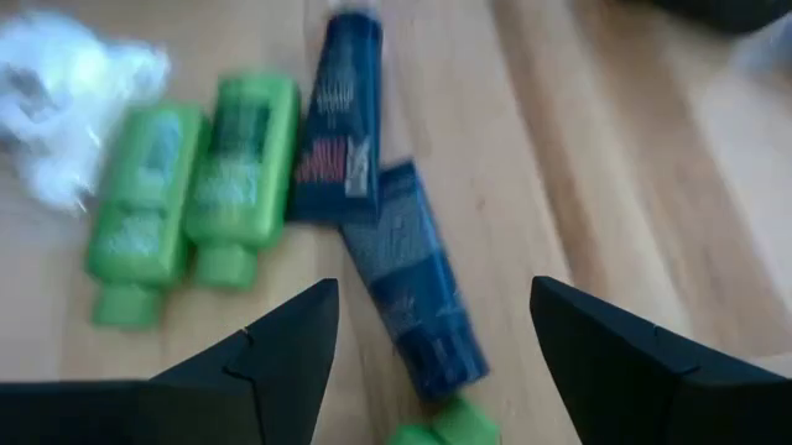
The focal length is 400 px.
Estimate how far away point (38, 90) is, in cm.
17.6
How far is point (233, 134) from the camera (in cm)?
17.0
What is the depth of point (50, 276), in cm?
17.5
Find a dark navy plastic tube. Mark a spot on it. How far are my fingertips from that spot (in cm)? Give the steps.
Where the fingertips would meet: at (443, 291), depth: about 10.9 cm
Dark navy plastic tube: at (397, 251), depth: about 16.0 cm
Ahead = object depth - fingertip depth = 16.0 - 10.9 = 5.1 cm
Right of the fingertips: about -1.3 cm
Down from the fingertips: about -0.7 cm
Total distance = sqrt(ahead^2 + right^2 + down^2) = sqrt(5.1^2 + (-1.3)^2 + (-0.7)^2) = 5.3 cm
